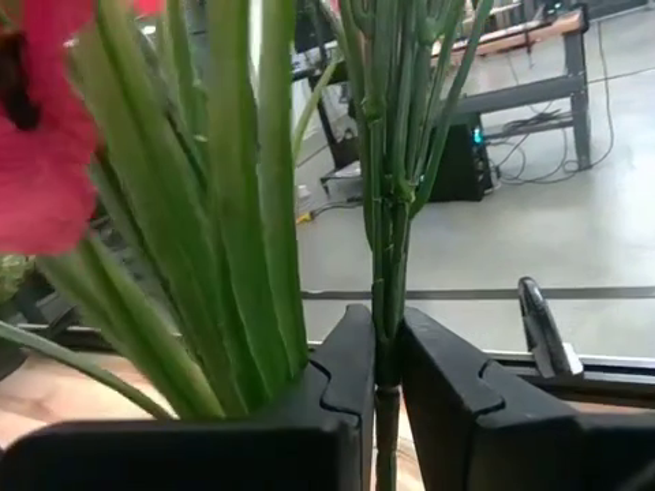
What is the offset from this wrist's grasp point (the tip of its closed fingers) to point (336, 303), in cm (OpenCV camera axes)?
(3.0, 25.9, 201.5)

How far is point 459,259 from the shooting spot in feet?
6.870

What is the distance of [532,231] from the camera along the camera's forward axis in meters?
2.095

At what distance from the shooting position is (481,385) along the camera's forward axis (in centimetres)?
6.5

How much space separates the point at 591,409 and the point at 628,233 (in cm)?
192.1

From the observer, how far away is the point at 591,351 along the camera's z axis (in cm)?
133.3

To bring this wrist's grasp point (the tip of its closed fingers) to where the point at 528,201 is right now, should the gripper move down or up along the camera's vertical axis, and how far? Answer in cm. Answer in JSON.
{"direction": "up", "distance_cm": 26.3}

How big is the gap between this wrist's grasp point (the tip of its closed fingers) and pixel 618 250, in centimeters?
200.9

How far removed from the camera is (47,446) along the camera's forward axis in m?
0.036

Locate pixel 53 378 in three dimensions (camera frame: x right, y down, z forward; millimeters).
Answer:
(-323, 157, 536)

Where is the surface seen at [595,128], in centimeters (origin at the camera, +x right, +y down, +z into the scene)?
(183.1, -79.6, 291.3)

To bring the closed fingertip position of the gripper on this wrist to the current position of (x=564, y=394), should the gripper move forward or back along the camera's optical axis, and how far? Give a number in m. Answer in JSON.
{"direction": "forward", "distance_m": 0.160}

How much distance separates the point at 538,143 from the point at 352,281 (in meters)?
1.716

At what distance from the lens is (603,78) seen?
3722 mm

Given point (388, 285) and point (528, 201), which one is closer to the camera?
point (388, 285)

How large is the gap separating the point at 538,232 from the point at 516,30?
3.943ft

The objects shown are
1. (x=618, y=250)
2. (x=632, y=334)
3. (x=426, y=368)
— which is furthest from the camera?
(x=618, y=250)

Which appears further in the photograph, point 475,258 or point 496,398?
point 475,258

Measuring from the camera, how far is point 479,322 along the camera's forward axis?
5.383ft

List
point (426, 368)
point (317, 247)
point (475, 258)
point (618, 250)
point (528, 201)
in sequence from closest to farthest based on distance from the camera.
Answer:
1. point (426, 368)
2. point (618, 250)
3. point (475, 258)
4. point (528, 201)
5. point (317, 247)

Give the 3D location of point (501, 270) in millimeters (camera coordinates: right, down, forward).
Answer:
(760, 110, 1894)

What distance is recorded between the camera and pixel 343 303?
6.882 ft

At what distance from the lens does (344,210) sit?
10.549ft

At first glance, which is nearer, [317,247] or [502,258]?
[502,258]

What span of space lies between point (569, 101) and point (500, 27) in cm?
61.1

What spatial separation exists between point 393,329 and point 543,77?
289.2 cm

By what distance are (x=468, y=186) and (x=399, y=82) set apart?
266.0 cm
